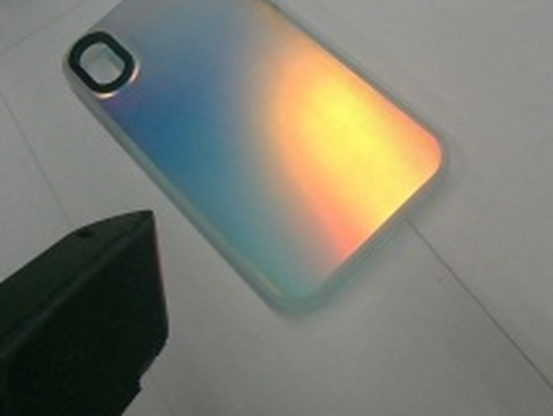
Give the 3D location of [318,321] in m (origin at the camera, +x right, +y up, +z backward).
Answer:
(0.013, -0.035, -0.175)

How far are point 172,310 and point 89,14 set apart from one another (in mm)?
140

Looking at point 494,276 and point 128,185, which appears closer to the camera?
point 494,276

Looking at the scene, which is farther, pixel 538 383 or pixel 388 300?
pixel 388 300

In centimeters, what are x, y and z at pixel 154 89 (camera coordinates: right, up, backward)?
(-4.3, 4.3, -21.9)

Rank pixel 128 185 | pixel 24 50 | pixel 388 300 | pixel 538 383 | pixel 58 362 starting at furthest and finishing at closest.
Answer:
pixel 24 50, pixel 128 185, pixel 388 300, pixel 538 383, pixel 58 362

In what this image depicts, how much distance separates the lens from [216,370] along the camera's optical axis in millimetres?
179

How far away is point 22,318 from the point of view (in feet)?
0.224

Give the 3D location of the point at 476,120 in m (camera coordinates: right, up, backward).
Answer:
(0.068, 0.030, -0.185)

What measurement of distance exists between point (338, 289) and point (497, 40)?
0.353 feet

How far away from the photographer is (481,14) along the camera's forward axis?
0.661 ft

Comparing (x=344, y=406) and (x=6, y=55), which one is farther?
(x=6, y=55)

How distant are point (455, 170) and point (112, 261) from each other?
0.421 ft

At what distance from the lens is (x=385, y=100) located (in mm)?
194

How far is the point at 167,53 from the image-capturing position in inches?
8.85

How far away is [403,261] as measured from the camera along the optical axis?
17.4 centimetres

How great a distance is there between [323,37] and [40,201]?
0.393 feet

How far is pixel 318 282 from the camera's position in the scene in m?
0.179

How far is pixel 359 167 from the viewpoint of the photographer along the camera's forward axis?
0.187m

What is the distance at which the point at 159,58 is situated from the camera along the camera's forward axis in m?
0.224

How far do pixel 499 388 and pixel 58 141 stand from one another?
0.595 feet

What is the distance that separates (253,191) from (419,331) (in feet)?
0.239

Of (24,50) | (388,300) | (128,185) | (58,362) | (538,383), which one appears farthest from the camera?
(24,50)
